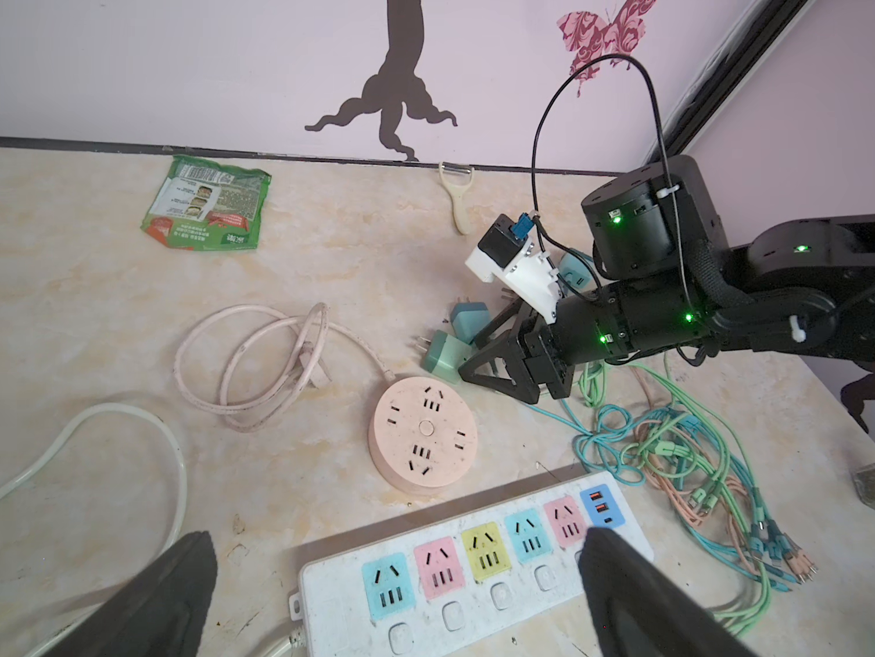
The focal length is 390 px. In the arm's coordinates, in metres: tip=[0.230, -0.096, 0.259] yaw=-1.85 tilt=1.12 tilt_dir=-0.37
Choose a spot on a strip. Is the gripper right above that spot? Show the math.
Strip: at (344, 653)
Going straight down, the gripper lands at: (328, 616)
Error right in the image ≈ 0.013 m
Error up in the image ≈ -0.019 m
Image right, in the arm's axes = (cos(yaw), sin(yaw)) = (cos(-1.85), sin(-1.85)) = (-0.276, -0.961)
Image up, in the arm's axes = (-sin(yaw), cos(yaw)) = (0.961, -0.276)
Move = error right · image right + error up · image up = 0.013 · (-0.276, -0.961) + (-0.019) · (0.961, -0.276) = (-0.022, -0.007) m
Target = tip + move = (0.230, -0.096) + (-0.022, -0.007) = (0.208, -0.103) m
Length of the move = √((-0.022)² + (-0.007)²) = 0.023 m
Lined up (within 0.02 m)? 0.023 ≥ 0.02, so no
